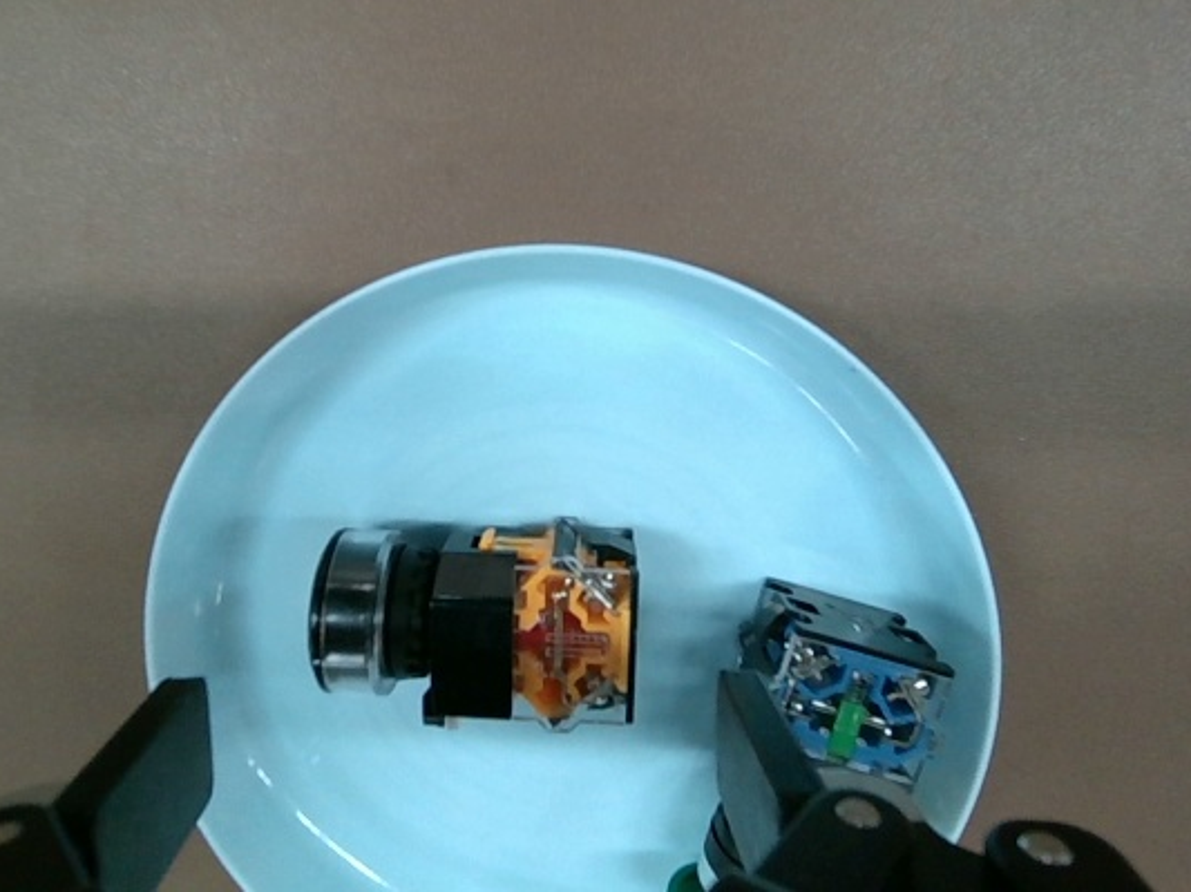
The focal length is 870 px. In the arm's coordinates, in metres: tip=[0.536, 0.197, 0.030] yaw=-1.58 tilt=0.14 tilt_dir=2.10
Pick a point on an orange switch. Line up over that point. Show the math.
Orange switch: at (483, 622)
Going straight down, the gripper lands at: (479, 662)
Error right in the image ~ 0.001 m
Error up in the image ~ 0.008 m
Image right, in the arm's axes = (cos(yaw), sin(yaw)) = (cos(-1.58), sin(-1.58)) = (-0.009, -1.000)
Image up, in the arm's axes = (-sin(yaw), cos(yaw)) = (1.000, -0.009)
Move = error right * image right + error up * image up = 0.001 * (-0.009, -1.000) + 0.008 * (1.000, -0.009) = (0.008, -0.001) m
Goal = tip + move = (0.536, 0.197) + (0.008, -0.001) = (0.544, 0.196) m
Length of the move = sqrt(0.008**2 + (-0.001)**2) = 0.008 m
Lined up already (within 0.02 m)? 0.008 < 0.02, so yes
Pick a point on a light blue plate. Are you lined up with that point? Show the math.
Light blue plate: at (470, 300)
Going straight down, the gripper lands at: (479, 662)
Error right in the image ~ -0.005 m
Error up in the image ~ 0.071 m
Image right, in the arm's axes = (cos(yaw), sin(yaw)) = (cos(-1.58), sin(-1.58)) = (-0.009, -1.000)
Image up, in the arm's axes = (-sin(yaw), cos(yaw)) = (1.000, -0.009)
Move = error right * image right + error up * image up = -0.005 * (-0.009, -1.000) + 0.071 * (1.000, -0.009) = (0.071, 0.004) m
Goal = tip + move = (0.536, 0.197) + (0.071, 0.004) = (0.607, 0.201) m
Length of the move = sqrt(0.071**2 + 0.004**2) = 0.071 m
Lined up (within 0.02 m)? 0.071 >= 0.02, so no
